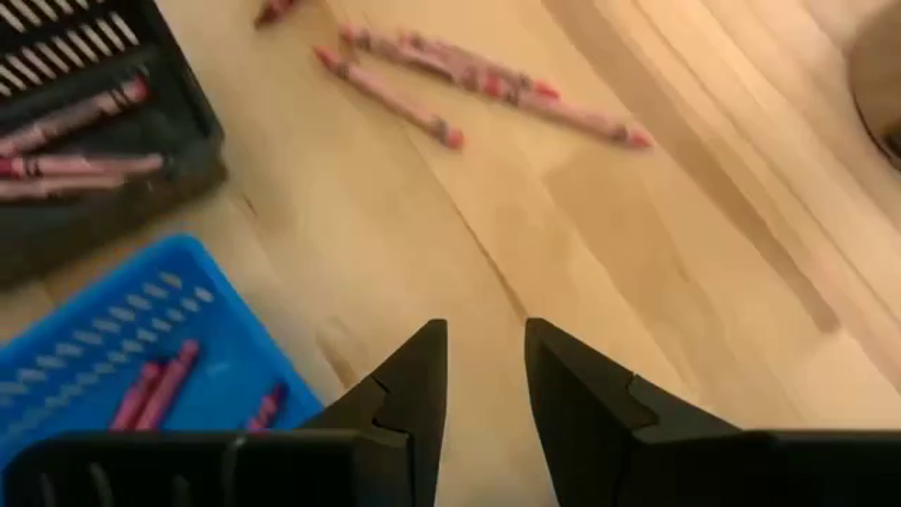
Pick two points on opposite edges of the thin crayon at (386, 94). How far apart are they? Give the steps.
Physical size ~ 9.4 cm
Edges: (314, 48), (462, 143)
Apparent size = sqrt((462 - 314)**2 + (143 - 48)**2) = 176 px
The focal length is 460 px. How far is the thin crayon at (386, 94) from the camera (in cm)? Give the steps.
Distance = focal length * physical size / apparent size = 460 * 9.4 / 176 = 24.6 cm
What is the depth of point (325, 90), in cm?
23.9
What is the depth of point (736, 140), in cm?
25.4
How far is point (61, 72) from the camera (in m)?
0.22
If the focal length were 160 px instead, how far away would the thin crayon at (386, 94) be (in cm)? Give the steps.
Distance = focal length * physical size / apparent size = 160 * 9.4 / 176 = 8.5 cm
